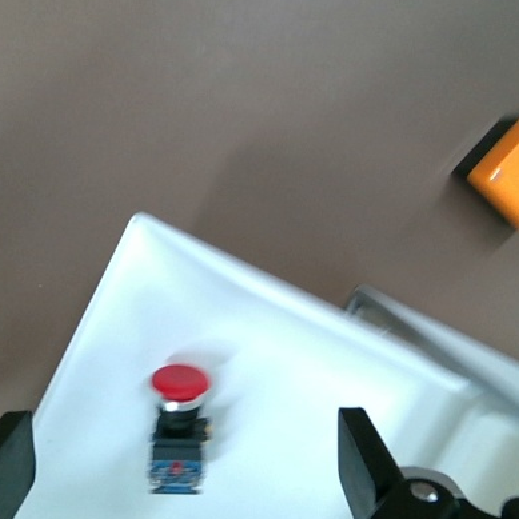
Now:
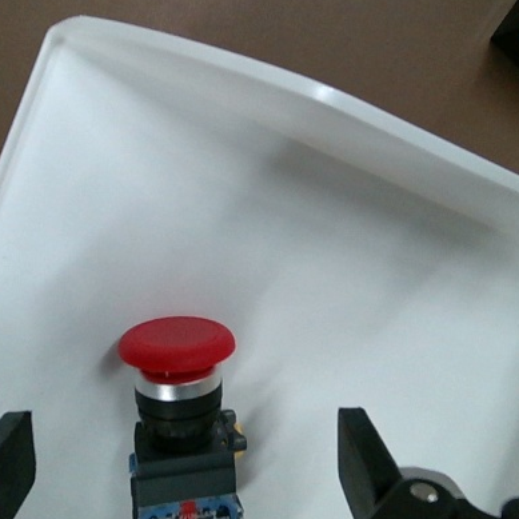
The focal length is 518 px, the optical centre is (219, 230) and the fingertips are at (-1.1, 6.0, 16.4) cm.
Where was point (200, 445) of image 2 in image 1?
[187, 434]
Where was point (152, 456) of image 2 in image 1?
[162, 436]
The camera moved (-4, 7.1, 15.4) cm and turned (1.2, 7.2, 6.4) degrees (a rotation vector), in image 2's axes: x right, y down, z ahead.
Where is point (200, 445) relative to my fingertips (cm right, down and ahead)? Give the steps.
Match in image 1: (187, 434)
Lens distortion: small
Corrected for the turn = (187, 434) rotated by (-1.2, -7.2, -6.4) degrees = (145, 455)
Shift in x = 145 - 200 = -55 px
Pixels from centre = 145 - 219 = -74 px
Depth = (focal length * move right - pixels from centre * move ahead) / shift = (518 * (-4) - (-74) * 15.4) / (-55) = (-2072 - (-1139.6)) / (-55) = -932.4 / (-55) = 17.0 cm
Right of the camera = (x - centre x) * depth / focal length = (200 - 219) * 17.0 / 518 = -0.6 cm
Down from the camera = (y - centre y) * depth / focal length = (445 - 230) * 17.0 / 518 = 7.1 cm
From the fingertips = (right, down, depth) - fingertips = (-0.6, 7.1, 17.0) - (-1.1, 6.0, 16.4) = (0.5, 1.1, 0.6) cm
Between the fingers? maybe
